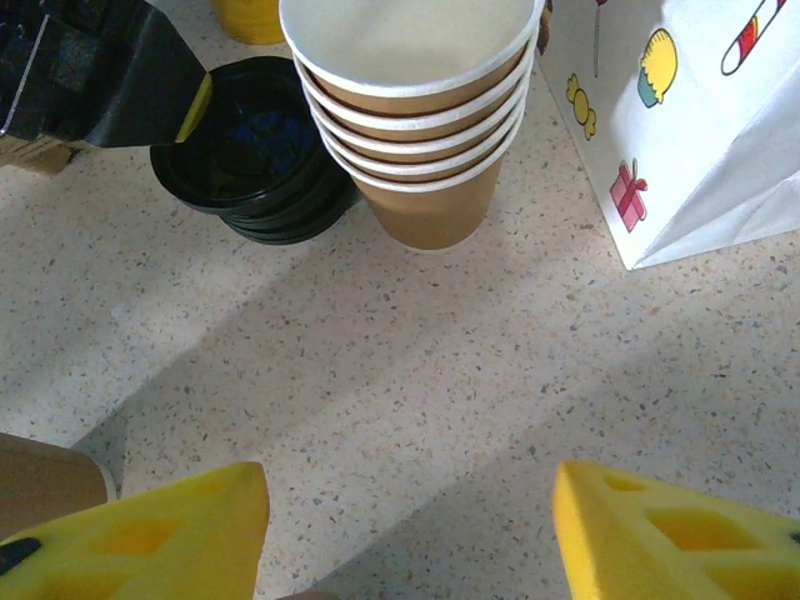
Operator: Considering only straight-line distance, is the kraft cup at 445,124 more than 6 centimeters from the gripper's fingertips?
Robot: Yes.
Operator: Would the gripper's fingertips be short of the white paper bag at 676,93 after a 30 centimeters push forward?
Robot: No.
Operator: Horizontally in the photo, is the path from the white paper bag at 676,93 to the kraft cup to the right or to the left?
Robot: left
